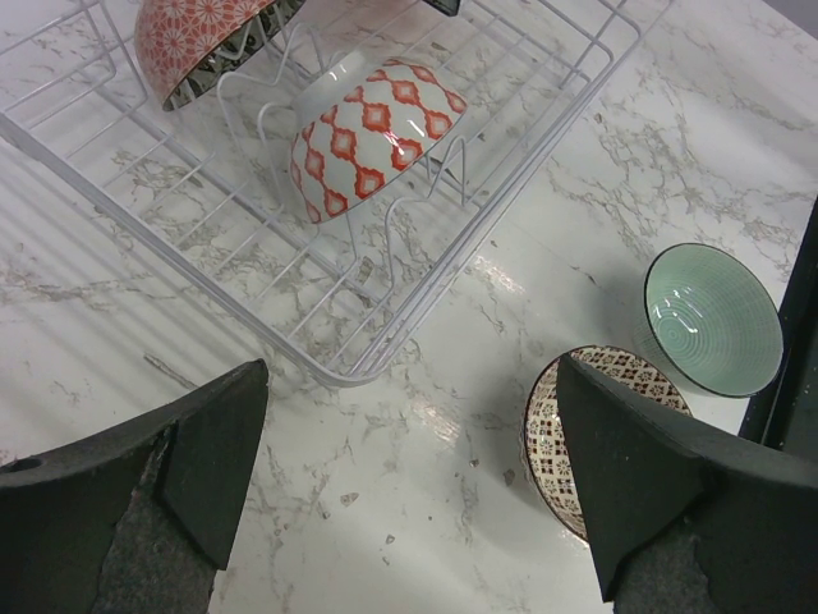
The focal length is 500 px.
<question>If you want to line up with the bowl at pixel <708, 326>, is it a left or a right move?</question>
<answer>The bowl at pixel <708, 326>? right.</answer>
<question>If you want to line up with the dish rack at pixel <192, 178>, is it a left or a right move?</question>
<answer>The dish rack at pixel <192, 178>? left.</answer>
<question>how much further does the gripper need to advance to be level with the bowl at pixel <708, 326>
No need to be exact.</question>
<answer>15 centimetres in the pointing direction.</answer>
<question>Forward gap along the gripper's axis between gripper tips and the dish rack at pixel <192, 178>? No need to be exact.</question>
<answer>Approximately 21 centimetres.</answer>
